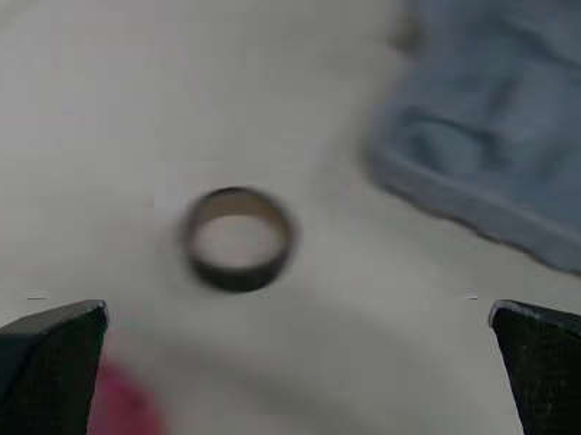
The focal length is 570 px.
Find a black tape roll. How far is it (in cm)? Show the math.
Location: (228, 200)
Opposite edges: (183, 239), (294, 239)
Apparent span = 294 − 183 = 111 px
Real span ≈ 4.2 cm
Depth = focal length × real span ÷ apparent span = 570 × 4.2 ÷ 111 = 21.6 cm
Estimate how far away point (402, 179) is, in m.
0.22
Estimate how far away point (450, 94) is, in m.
0.25
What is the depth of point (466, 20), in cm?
28.1
